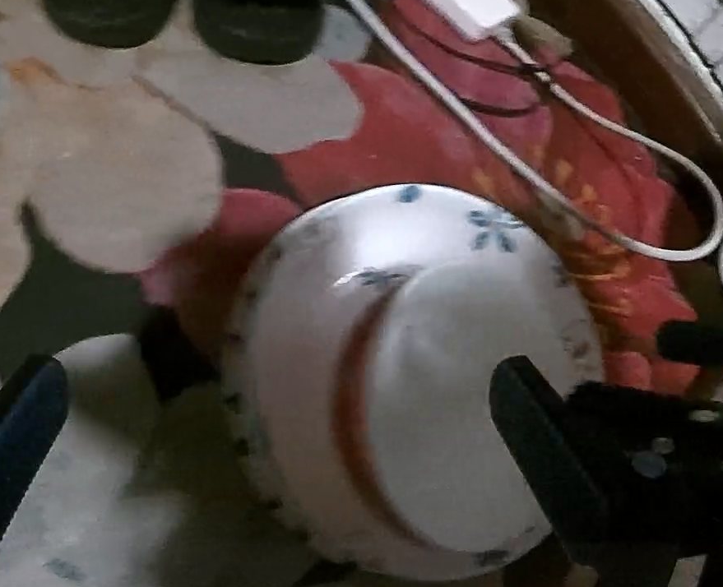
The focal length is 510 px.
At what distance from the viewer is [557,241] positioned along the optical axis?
36.3 cm

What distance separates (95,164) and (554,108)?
1.271ft

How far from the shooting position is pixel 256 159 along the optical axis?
0.28 metres

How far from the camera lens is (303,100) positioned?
1.009 feet

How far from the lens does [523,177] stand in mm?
370

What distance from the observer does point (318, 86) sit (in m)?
0.32

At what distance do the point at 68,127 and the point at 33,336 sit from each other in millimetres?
120

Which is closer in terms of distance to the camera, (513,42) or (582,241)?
(582,241)

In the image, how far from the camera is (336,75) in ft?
1.07

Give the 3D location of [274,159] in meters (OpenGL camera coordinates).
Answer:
(-0.050, 0.077, -0.284)

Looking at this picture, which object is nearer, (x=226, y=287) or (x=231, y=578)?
(x=231, y=578)

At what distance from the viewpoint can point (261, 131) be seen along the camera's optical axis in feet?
0.94

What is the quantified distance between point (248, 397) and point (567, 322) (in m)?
0.17

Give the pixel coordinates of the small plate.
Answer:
(451, 391)

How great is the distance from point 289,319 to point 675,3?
0.54 meters

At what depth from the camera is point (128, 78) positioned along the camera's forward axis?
259 millimetres

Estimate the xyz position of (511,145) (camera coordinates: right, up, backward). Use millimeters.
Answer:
(121, 112, -377)

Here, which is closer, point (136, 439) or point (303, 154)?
point (136, 439)
